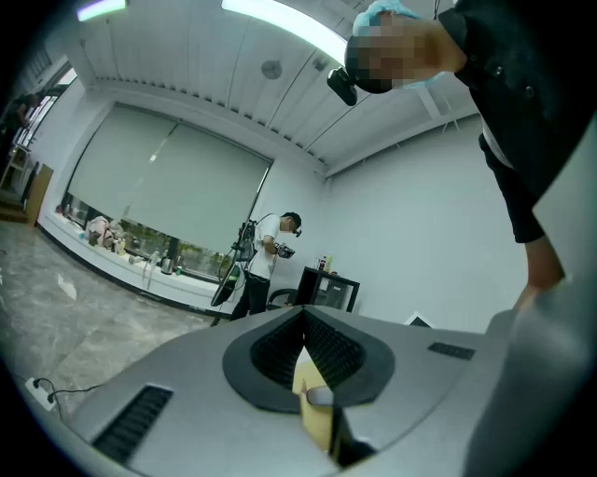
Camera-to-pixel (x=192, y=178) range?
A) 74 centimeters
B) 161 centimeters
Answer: B
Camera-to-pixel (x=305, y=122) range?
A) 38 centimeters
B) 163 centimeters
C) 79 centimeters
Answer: B
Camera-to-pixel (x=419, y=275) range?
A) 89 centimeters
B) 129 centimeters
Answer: A
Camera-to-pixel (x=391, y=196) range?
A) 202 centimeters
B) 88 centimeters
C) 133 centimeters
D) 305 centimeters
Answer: C
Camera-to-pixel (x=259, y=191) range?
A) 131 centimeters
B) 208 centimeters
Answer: B
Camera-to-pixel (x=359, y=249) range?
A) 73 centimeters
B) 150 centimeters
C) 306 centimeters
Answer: B
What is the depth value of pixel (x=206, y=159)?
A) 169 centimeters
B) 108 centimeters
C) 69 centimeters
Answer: A
